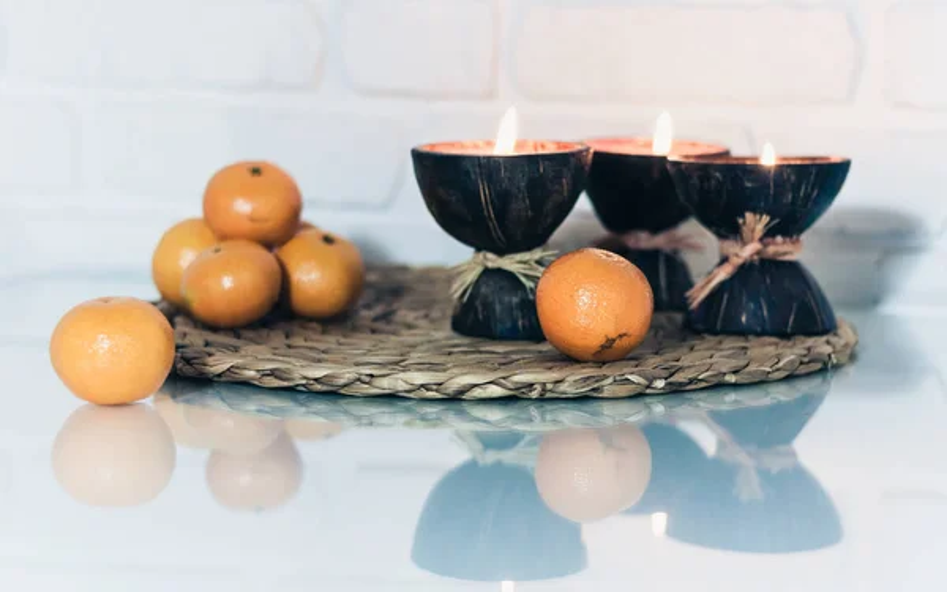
Comparing the real dimensions of the raffia rope knot at (745, 254) and the coconut shell candle at (501, 221), the bigger is the coconut shell candle.
Measured end to end, the woven wicker placemat at (479, 367) is approximately 353 mm.
The width of the tangerine with stem nub at (594, 305) is 60 mm.
Side to side, the width of the orange citrus fruit at (112, 349) is about 62 mm.
